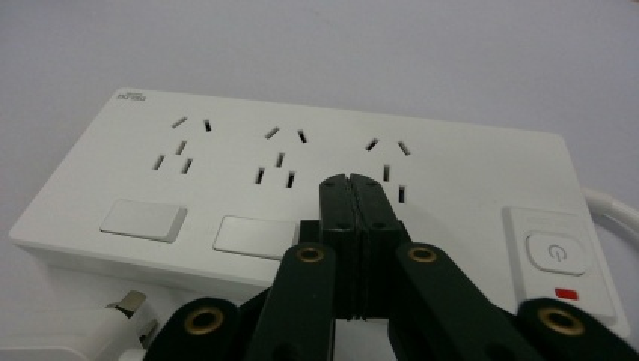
The spot at pixel 353,86 lies at roughly 7.7 inches from the camera.
Along the camera's viewing axis, the spot at pixel 275,74 is 8.0 inches out.
The spot at pixel 535,134 lies at roughly 5.6 inches from the camera.
Relative to the camera, the spot at pixel 20,119 sits at a depth of 7.2 inches.
Of the spot at pixel 404,32 and the spot at pixel 552,136, the more remote from the camera is the spot at pixel 404,32.
Looking through the camera, the spot at pixel 204,235 is about 4.6 inches away.
